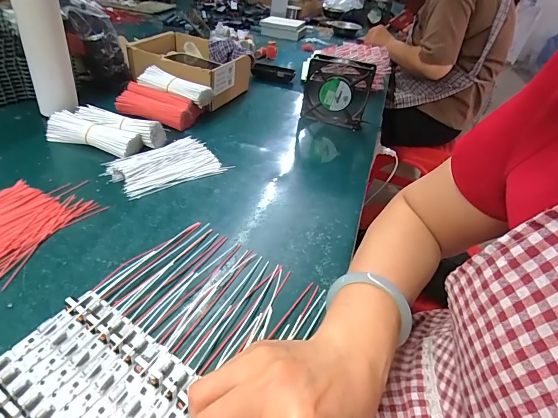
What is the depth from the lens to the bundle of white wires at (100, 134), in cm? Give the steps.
Edge pixels: (46, 123), (142, 146)
Real span across the line of sight ≈ 16.1 cm
Span in the image = √((142 − 46)² + (146 − 123)²) = 99 px
Focal length ≈ 340 px
Distance from the camera = focal length × real span / span in the image = 340 × 16.1 / 99 = 55.3 cm
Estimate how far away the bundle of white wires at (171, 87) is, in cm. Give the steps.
Edge pixels: (142, 72), (211, 100)
Real span across the line of sight ≈ 14.6 cm
Span in the image = √((211 − 142)² + (100 − 72)²) = 74 px
Distance from the camera = focal length × real span / span in the image = 340 × 14.6 / 74 = 67.1 cm
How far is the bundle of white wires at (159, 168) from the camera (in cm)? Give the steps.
Edge pixels: (103, 174), (231, 167)
Real span across the line of sight ≈ 19.5 cm
Span in the image = √((231 − 103)² + (174 − 167)²) = 128 px
Distance from the camera = focal length × real span / span in the image = 340 × 19.5 / 128 = 51.8 cm
